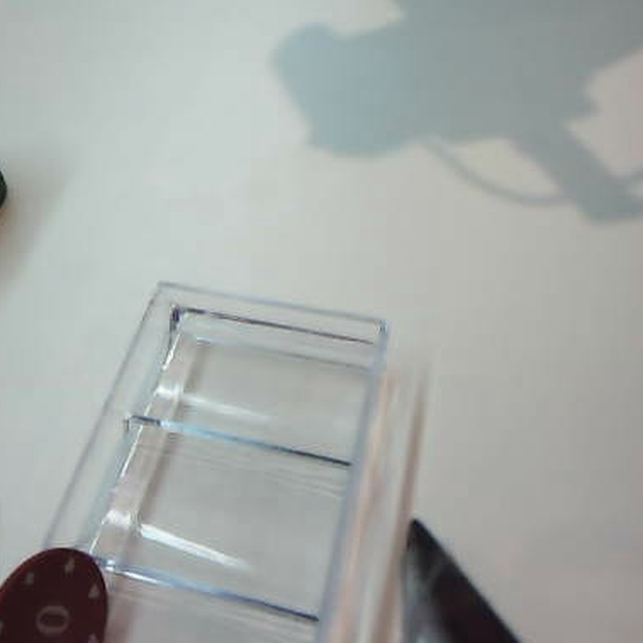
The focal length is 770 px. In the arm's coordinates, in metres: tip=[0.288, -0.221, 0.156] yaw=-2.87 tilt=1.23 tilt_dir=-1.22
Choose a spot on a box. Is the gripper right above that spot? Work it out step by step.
Box: at (268, 426)
Spot straight below the gripper: below the image
Offset right in the image ~ -0.015 m
Offset up in the image ~ 0.080 m
Image right, in the arm's axes = (cos(yaw), sin(yaw)) = (cos(-2.87), sin(-2.87)) = (-0.963, -0.268)
Image up, in the arm's axes = (-sin(yaw), cos(yaw)) = (0.268, -0.963)
Move = offset right * image right + offset up * image up = -0.015 * (-0.963, -0.268) + 0.080 * (0.268, -0.963) = (0.036, -0.073) m
Goal = tip + move = (0.288, -0.221) + (0.036, -0.073) = (0.324, -0.294) m
Distance to move = sqrt(0.036**2 + (-0.073)**2) = 0.081 m
Lined up (within 0.02 m)? 0.081 >= 0.02, so no
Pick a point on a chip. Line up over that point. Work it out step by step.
Chip: at (48, 603)
Spot straight below the gripper: below the image
Offset right in the image ~ -0.063 m
Offset up in the image ~ 0.023 m
Image right, in the arm's axes = (cos(yaw), sin(yaw)) = (cos(-2.87), sin(-2.87)) = (-0.963, -0.268)
Image up, in the arm's axes = (-sin(yaw), cos(yaw)) = (0.268, -0.963)
Move = offset right * image right + offset up * image up = -0.063 * (-0.963, -0.268) + 0.023 * (0.268, -0.963) = (0.067, -0.005) m
Goal = tip + move = (0.288, -0.221) + (0.067, -0.005) = (0.355, -0.226) m
Distance to move = sqrt(0.067**2 + (-0.005)**2) = 0.067 m
Lined up before moving (within 0.02 m)? 0.067 >= 0.02, so no
